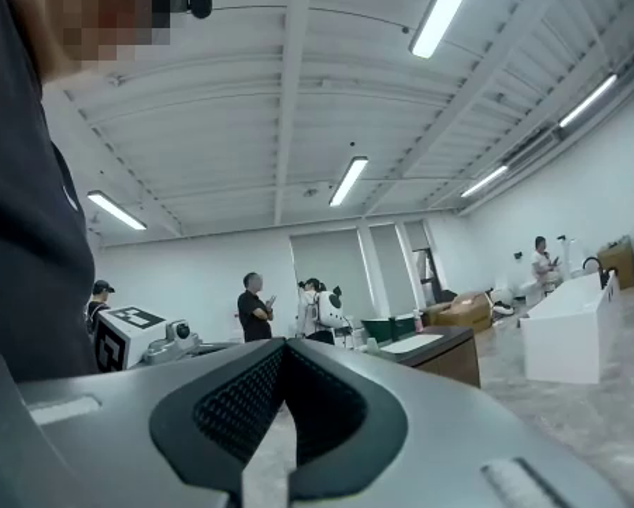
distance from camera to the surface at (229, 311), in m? 3.48
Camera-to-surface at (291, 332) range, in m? 3.68
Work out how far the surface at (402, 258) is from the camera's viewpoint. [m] 4.53
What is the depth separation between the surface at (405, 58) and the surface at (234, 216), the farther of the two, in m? 2.20
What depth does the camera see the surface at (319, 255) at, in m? 4.18
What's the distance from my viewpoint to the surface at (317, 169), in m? 2.76
